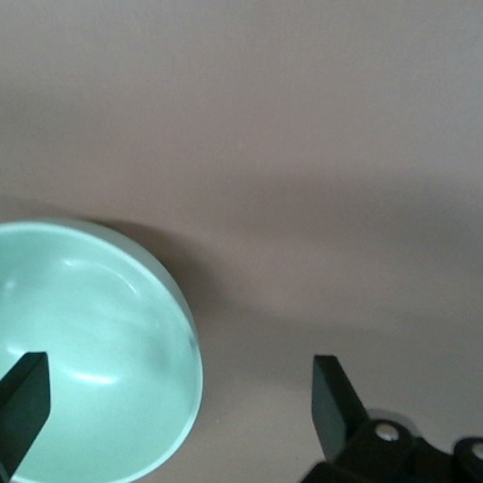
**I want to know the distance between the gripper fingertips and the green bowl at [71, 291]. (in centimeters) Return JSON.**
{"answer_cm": 11.0}

